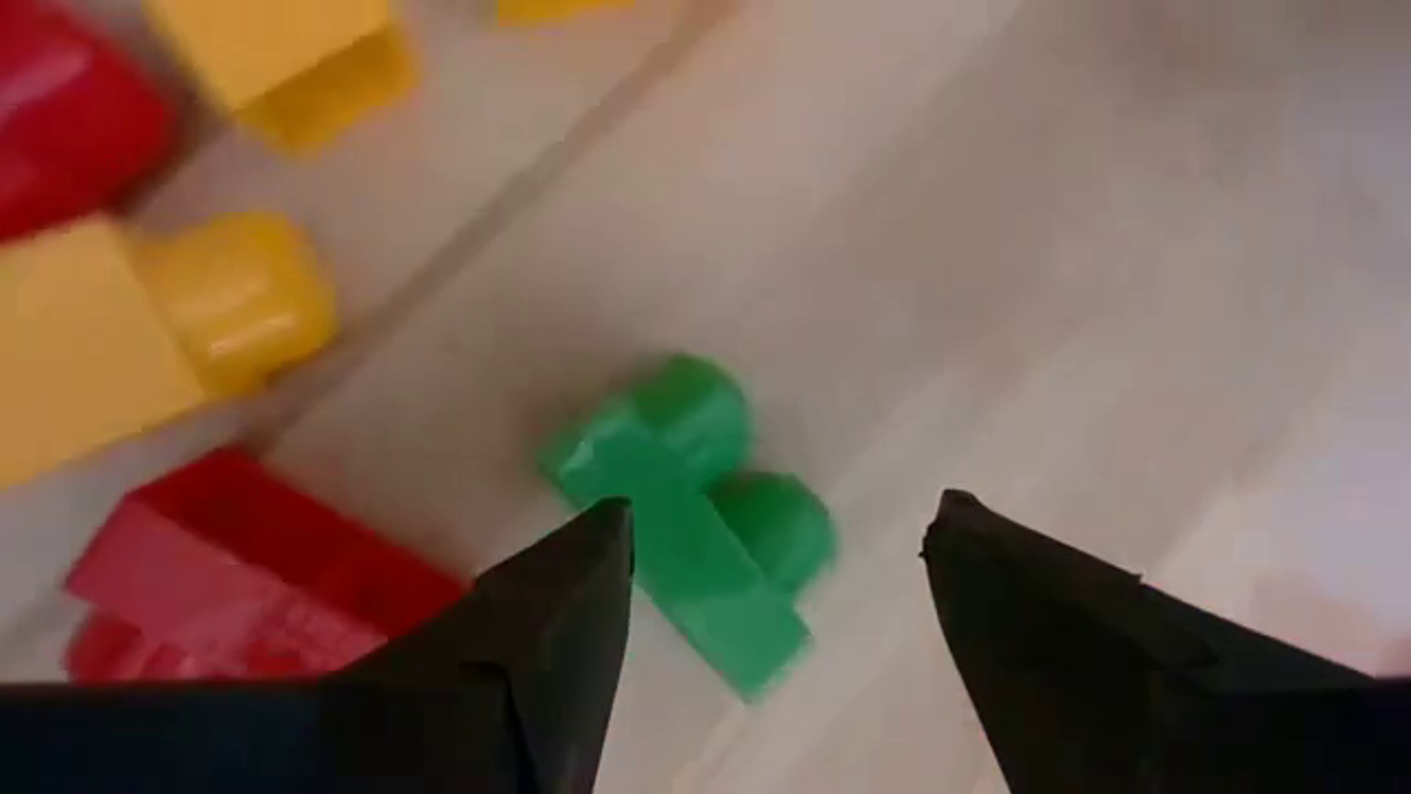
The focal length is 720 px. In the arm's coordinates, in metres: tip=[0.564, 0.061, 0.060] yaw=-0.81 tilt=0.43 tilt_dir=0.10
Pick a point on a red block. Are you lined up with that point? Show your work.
Red block: pixel (243, 585)
Spot straight below the gripper: (716, 489)
Error right in the picture ~ -0.081 m
Error up in the picture ~ -0.013 m
Picture right, in the arm's axes = (cos(yaw), sin(yaw)) = (cos(-0.81), sin(-0.81)) = (0.689, -0.724)
Picture up, in the arm's axes = (-sin(yaw), cos(yaw)) = (0.724, 0.689)
Move = error right * picture right + error up * picture up = -0.081 * (0.689, -0.724) + (-0.013) * (0.724, 0.689) = (-0.065, 0.050) m
Goal = tip + move = (0.564, 0.061) + (-0.065, 0.050) = (0.499, 0.111) m
Distance to move = sqrt((-0.065)**2 + 0.050**2) = 0.082 m
Lined up (within 0.02 m)? 0.082 >= 0.02, so no
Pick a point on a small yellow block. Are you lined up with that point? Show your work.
Small yellow block: pixel (300, 65)
Spot straight below the gripper: (716, 489)
Error right in the picture ~ -0.070 m
Error up in the picture ~ 0.070 m
Picture right, in the arm's axes = (cos(yaw), sin(yaw)) = (cos(-0.81), sin(-0.81)) = (0.689, -0.724)
Picture up, in the arm's axes = (-sin(yaw), cos(yaw)) = (0.724, 0.689)
Move = error right * picture right + error up * picture up = -0.070 * (0.689, -0.724) + 0.070 * (0.724, 0.689) = (0.002, 0.099) m
Goal = tip + move = (0.564, 0.061) + (0.002, 0.099) = (0.566, 0.160) m
Distance to move = sqrt(0.002**2 + 0.099**2) = 0.099 m
Lined up (within 0.02 m)? 0.099 >= 0.02, so no
